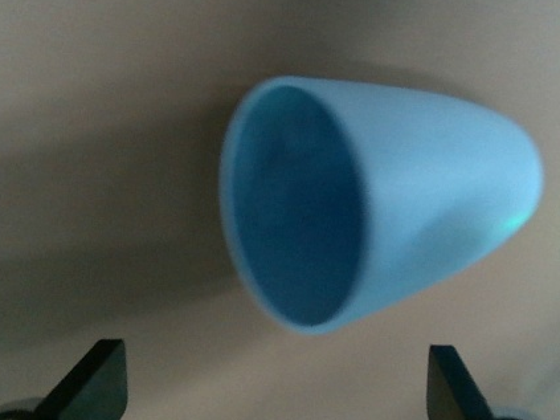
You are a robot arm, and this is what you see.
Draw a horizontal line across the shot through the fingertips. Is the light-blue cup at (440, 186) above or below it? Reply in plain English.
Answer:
In the shot, the light-blue cup at (440, 186) is above the fingertips.
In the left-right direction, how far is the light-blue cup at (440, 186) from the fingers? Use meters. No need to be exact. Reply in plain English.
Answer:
The TCP must translate sideways to align with the light-blue cup at (440, 186), by 0.05m to the right.
